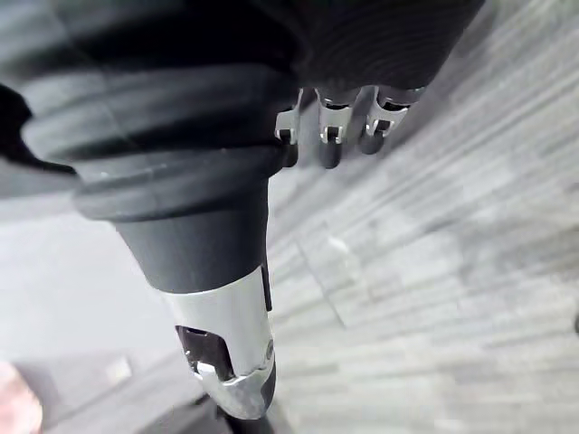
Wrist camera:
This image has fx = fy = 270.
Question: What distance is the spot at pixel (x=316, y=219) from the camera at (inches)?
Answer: That's 29.1 inches.

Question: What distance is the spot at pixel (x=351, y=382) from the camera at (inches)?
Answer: That's 31.4 inches.

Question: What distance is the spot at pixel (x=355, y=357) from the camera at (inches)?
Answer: That's 30.2 inches.

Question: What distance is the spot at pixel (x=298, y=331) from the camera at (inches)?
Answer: That's 35.3 inches.

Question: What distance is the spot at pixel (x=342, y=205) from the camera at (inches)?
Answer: That's 26.5 inches.

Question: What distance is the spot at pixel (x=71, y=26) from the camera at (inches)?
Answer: That's 4.1 inches.

